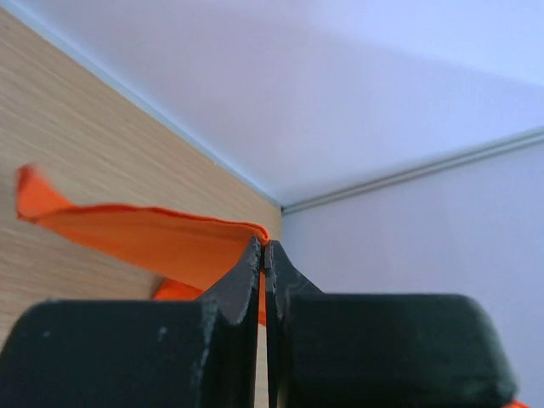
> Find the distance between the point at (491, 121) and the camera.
811 mm.
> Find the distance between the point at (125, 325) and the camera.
32 mm.
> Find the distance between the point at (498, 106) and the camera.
768 mm.
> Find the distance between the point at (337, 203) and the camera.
1108 mm.
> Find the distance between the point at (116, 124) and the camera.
659 mm.
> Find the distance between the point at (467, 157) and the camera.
917 mm.
